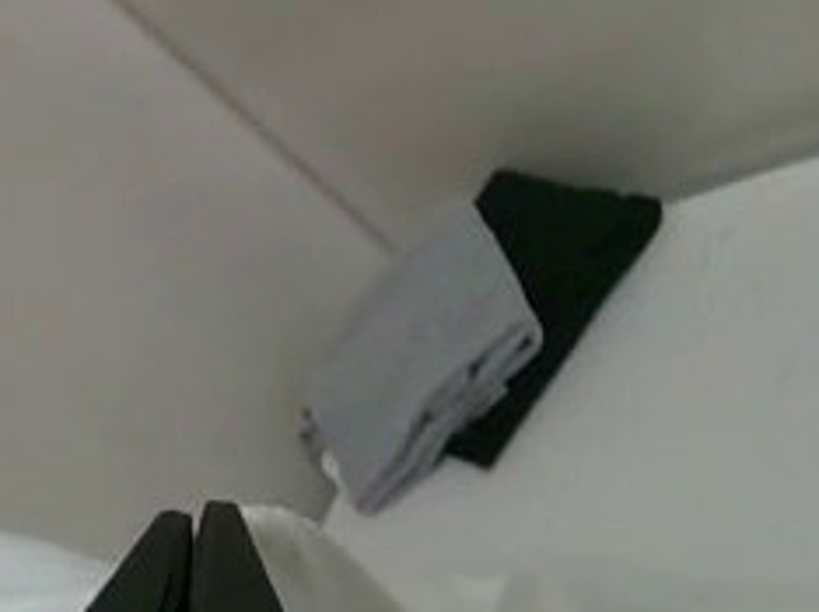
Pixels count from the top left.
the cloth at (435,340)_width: 18.9 cm
